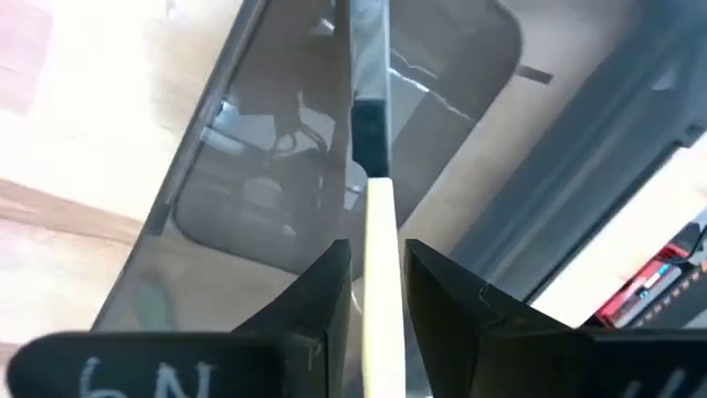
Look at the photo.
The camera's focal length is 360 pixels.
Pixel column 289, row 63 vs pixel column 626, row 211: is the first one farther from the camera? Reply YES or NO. NO
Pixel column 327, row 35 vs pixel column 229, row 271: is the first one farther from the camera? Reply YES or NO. NO
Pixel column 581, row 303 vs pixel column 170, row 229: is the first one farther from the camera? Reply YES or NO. YES
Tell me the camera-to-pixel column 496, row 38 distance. 0.179 metres
